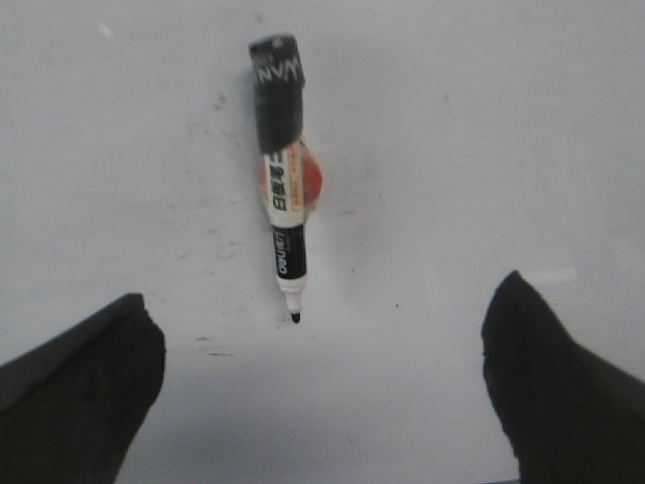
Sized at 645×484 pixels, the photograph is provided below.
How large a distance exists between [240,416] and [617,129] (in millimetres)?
256

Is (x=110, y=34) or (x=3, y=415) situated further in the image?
(x=110, y=34)

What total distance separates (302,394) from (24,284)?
164mm

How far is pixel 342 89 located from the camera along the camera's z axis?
221mm

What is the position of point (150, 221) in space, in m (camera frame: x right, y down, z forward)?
(-0.086, 0.001, 0.246)

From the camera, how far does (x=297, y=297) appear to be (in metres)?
0.239

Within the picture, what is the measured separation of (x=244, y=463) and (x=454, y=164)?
233 millimetres

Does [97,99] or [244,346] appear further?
[244,346]

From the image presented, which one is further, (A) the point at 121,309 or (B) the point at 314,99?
(B) the point at 314,99

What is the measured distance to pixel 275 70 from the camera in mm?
186

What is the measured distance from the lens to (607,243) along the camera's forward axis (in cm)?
25.1

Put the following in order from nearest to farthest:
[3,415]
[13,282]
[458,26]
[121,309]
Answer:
[3,415]
[121,309]
[458,26]
[13,282]

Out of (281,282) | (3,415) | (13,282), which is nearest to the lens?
(3,415)

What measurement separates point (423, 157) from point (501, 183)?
40 millimetres

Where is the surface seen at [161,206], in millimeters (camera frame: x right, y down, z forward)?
(-79, -7, 243)

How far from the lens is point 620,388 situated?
0.236ft

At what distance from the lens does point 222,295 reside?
26.5 centimetres

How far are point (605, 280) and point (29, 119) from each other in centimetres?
29.3

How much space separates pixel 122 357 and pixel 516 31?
198 millimetres

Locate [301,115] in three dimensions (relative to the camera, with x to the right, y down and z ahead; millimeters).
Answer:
(-9, -43, 204)

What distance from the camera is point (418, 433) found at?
311 millimetres

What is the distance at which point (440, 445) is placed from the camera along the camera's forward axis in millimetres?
315

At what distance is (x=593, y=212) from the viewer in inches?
9.61
